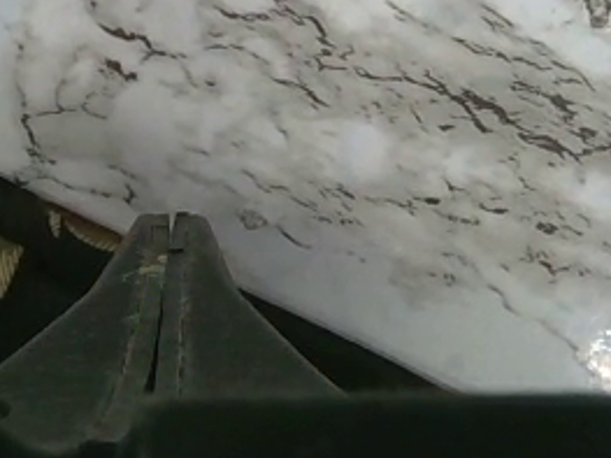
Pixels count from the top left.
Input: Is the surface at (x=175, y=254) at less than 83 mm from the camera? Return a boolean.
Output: False
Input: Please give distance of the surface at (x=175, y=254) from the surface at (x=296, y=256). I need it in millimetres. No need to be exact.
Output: 47
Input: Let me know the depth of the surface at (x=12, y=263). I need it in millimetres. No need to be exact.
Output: 167
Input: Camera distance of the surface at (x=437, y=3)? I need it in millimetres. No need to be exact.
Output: 154
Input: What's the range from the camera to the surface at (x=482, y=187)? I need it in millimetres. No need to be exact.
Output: 161
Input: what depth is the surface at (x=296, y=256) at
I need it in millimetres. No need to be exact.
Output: 170
